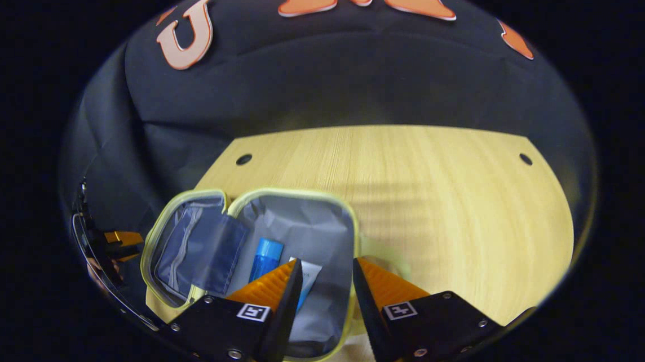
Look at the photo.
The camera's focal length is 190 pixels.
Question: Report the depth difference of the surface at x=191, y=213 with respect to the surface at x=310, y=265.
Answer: Roughly 8.4 centimetres.

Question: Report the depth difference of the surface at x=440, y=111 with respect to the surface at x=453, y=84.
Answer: Roughly 8.7 centimetres.

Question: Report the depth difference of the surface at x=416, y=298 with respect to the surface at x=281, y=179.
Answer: Roughly -35.2 centimetres.

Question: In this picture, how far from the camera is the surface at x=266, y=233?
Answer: Roughly 31.0 centimetres.

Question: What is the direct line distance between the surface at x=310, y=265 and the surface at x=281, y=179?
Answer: Roughly 24.3 centimetres.

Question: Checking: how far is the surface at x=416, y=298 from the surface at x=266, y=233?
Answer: Roughly 28.6 centimetres.

